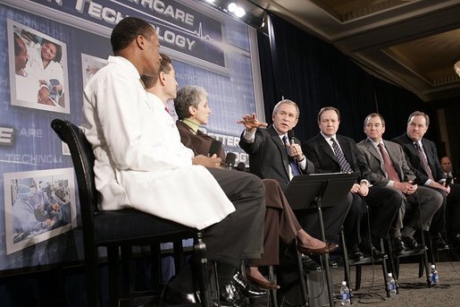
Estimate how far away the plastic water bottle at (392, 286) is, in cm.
360.6
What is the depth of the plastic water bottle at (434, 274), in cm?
384.2
